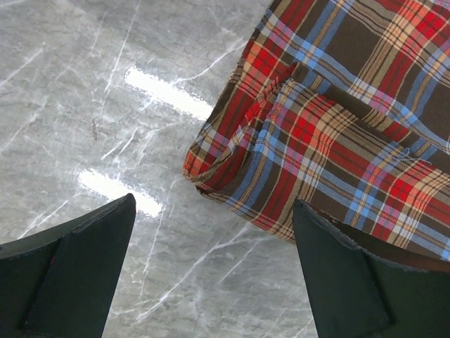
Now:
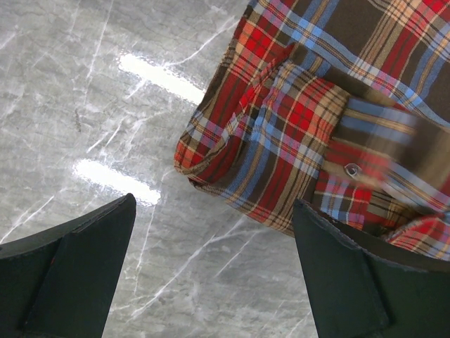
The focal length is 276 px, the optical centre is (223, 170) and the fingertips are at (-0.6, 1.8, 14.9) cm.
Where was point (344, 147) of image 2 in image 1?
[344, 160]
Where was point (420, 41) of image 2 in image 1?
[414, 63]
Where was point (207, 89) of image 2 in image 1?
[216, 103]
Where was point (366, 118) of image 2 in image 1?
[366, 133]
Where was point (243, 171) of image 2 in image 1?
[247, 180]
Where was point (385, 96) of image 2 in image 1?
[382, 113]
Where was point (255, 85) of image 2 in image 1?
[260, 100]
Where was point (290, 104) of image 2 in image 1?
[293, 119]
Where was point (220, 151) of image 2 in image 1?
[226, 159]
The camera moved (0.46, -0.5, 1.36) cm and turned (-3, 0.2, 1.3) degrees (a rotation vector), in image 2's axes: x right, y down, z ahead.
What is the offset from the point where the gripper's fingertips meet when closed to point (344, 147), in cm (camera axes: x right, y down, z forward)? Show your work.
Same point in image 1: (344, 160)
Lens distortion: small
Without the rotation = (344, 160) rotated by (3, -0.2, -1.3) degrees = (343, 143)
Disparity in y = 143 - 147 = -4 px, too small to triangulate
Depth by eye: about 24.1 cm
Right of the camera = (x - centre x) * depth / focal length = (344 - 223) * 24.1 / 276 = 10.6 cm
Down from the camera = (y - centre y) * depth / focal length = (147 - 170) * 24.1 / 276 = -2.0 cm
From the fingertips = (right, down, depth) - fingertips = (10.6, -2.0, 24.1) - (-0.6, 1.8, 14.9) = (11.2, -3.8, 9.2) cm
If I closed now, would that point be between the fingertips? no
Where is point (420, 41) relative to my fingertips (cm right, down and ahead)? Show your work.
Same point in image 1: (414, 63)
Lens distortion: small
Without the rotation = (414, 63) rotated by (3, -0.2, -1.3) degrees = (414, 42)
Disparity in x = 414 - 420 = -6 px, too small to triangulate
Depth by eye: about 24.3 cm
Right of the camera: about 17.6 cm
Down from the camera: about -11.6 cm
From the fingertips = (right, down, depth) - fingertips = (17.6, -11.6, 24.3) - (-0.6, 1.8, 14.9) = (18.2, -13.4, 9.4) cm
If I closed now, would that point be between the fingertips? no
